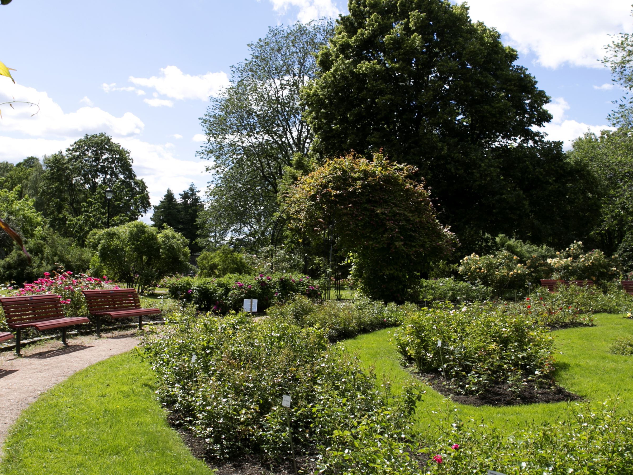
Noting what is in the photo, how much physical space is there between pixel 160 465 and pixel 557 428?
125 inches

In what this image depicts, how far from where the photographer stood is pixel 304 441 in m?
5.25

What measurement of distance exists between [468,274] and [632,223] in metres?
8.61

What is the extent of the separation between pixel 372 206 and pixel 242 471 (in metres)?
10.3

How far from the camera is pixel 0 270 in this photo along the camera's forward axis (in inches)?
809

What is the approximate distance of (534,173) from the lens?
69.5 feet

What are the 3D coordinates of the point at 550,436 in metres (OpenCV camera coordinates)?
(1.61, 1.38, 3.99)

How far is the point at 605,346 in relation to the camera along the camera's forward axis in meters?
9.81

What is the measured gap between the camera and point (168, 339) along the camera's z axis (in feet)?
23.6

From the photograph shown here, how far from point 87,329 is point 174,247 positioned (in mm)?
7880

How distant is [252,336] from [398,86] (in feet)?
53.7

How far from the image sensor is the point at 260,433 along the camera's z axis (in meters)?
5.04

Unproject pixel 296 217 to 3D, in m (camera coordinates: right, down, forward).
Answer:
(-0.57, -0.57, 15.73)

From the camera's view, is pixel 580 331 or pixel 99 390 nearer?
pixel 99 390

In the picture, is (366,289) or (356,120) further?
(356,120)

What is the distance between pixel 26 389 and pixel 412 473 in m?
5.09

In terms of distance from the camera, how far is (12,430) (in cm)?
523

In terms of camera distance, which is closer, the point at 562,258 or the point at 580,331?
the point at 580,331

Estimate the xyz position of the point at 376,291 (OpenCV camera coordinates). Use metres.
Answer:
(1.52, 1.37, 14.55)

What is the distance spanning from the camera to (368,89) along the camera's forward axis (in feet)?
67.6

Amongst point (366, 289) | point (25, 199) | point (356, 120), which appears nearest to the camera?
point (366, 289)

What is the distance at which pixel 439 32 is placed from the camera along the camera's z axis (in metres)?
21.5

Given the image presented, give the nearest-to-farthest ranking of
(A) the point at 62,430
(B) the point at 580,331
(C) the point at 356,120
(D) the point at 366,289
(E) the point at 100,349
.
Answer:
(A) the point at 62,430
(E) the point at 100,349
(B) the point at 580,331
(D) the point at 366,289
(C) the point at 356,120
